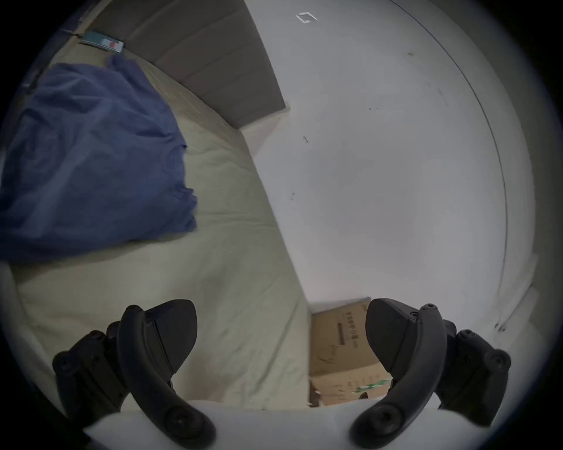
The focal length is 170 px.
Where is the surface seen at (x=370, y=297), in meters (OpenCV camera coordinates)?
(0.692, 0.565, 1.112)

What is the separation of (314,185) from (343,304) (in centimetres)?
92.8

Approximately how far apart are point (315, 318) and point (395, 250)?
31.27 inches

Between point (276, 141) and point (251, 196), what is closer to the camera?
point (251, 196)

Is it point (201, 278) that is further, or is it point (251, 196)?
point (251, 196)

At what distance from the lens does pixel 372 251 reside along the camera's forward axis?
105.4cm

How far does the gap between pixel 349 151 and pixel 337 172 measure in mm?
166

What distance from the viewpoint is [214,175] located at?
0.465 metres

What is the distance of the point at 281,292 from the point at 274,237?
0.306m

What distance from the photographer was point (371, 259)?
106.4 cm

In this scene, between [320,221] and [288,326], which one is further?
[320,221]

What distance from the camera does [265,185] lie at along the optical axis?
1048 millimetres

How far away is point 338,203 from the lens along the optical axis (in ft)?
3.433

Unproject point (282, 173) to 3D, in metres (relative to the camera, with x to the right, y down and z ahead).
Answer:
(0.003, -0.350, 1.074)

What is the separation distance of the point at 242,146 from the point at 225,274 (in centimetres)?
71.1

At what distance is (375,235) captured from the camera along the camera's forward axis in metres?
1.034

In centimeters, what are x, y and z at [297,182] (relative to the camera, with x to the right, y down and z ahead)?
(10.5, -28.4, 106.8)

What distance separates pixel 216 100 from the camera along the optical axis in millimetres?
599

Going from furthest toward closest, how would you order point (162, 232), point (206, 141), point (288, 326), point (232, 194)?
point (288, 326) > point (232, 194) > point (206, 141) > point (162, 232)

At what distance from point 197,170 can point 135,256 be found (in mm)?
282

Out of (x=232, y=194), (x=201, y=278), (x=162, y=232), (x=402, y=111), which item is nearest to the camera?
(x=162, y=232)

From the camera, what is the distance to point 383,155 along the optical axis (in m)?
0.931

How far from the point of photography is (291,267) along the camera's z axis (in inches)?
41.75
